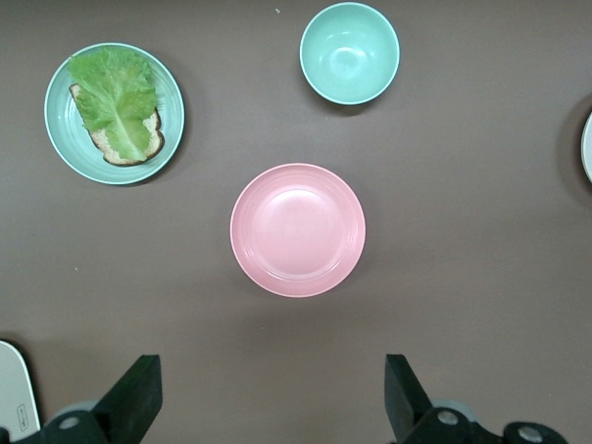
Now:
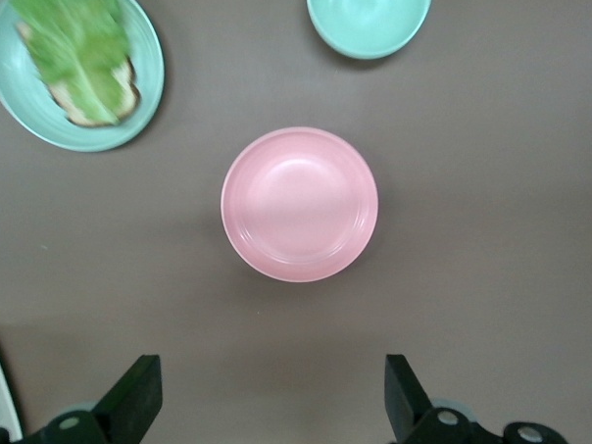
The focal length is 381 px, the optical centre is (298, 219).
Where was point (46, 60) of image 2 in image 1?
[91, 113]
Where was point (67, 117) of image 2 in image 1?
[104, 157]
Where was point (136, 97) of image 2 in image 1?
[161, 140]
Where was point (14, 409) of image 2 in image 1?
[37, 416]
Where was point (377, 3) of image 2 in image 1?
[359, 60]
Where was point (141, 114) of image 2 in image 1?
[165, 154]
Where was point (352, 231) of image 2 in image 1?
[344, 251]
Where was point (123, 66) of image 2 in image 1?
[152, 115]
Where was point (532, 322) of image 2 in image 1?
[514, 336]
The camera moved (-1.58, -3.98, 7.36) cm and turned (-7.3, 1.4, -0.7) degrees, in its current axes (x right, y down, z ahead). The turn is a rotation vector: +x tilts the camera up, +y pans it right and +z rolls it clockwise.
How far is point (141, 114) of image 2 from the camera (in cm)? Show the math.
Match in image 1: (165, 154)
Lens distortion: small
Without the rotation = (165, 154) rotated by (7.3, -1.4, 0.7) degrees = (151, 100)
Disparity in y = 100 - 114 = -14 px
Pixels from centre = 100 - 219 = -119 px
Depth = (focal length * move down - pixels from centre * move ahead) / disparity = (381 * (-3.98) - (-119) * 7.36) / (-14) = (-1516.38 - (-875.84)) / (-14) = -640.54 / (-14) = 45.8 cm
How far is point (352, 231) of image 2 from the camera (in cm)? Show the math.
Match in image 1: (344, 251)
Lens distortion: small
Without the rotation = (344, 251) rotated by (7.3, -1.4, 0.7) degrees = (334, 203)
Disparity in y = 203 - 231 = -28 px
Pixels from centre = 203 - 219 = -16 px
Depth = (focal length * move down - pixels from centre * move ahead) / disparity = (381 * (-3.98) - (-16) * 7.36) / (-28) = (-1516.38 - (-117.76)) / (-28) = -1398.62 / (-28) = 50.0 cm
